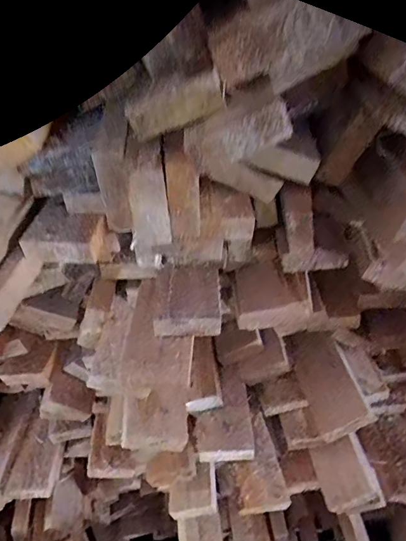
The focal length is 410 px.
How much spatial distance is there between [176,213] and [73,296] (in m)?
0.191

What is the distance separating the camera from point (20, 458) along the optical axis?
1.709 feet

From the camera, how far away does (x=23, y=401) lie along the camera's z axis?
1.901 ft

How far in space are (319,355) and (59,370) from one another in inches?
11.09

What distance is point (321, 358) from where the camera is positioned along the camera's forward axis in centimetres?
43.4

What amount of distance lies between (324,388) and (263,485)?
0.361ft

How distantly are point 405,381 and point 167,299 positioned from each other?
1.067ft

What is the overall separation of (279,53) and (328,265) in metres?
0.197

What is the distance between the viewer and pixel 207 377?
0.413 m

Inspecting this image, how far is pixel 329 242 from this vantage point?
38.0cm

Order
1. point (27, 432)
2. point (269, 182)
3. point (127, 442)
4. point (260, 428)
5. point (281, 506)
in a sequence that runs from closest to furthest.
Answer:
point (269, 182) < point (127, 442) < point (281, 506) < point (260, 428) < point (27, 432)

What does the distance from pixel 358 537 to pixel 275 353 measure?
39.4cm

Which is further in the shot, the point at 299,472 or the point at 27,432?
the point at 27,432

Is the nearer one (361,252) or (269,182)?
(269,182)

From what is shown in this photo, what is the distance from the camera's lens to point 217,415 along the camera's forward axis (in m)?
0.405

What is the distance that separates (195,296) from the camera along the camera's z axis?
32.7cm

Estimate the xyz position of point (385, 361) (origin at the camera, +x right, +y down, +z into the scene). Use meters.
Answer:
(0.213, 0.106, 0.480)

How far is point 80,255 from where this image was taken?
290 mm

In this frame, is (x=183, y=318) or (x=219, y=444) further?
(x=219, y=444)

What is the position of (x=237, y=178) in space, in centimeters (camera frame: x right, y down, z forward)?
(2.5, -6.5, 29.1)

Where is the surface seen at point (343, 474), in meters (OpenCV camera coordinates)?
(0.142, 0.206, 0.415)

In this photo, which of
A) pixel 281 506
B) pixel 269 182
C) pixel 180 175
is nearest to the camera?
pixel 180 175

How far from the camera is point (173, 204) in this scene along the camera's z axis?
0.247 meters
